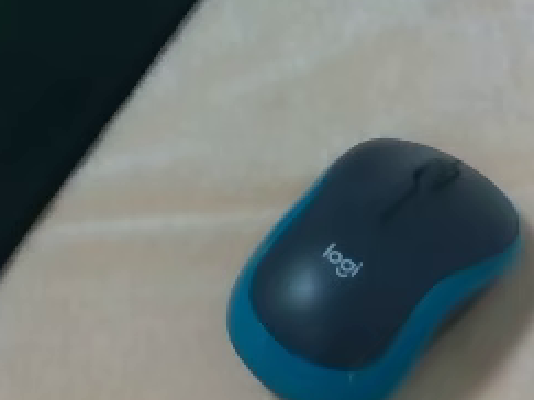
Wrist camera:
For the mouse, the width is 2.1 inches.
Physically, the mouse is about 3.5 inches in length.
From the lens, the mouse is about 14.7 inches away.
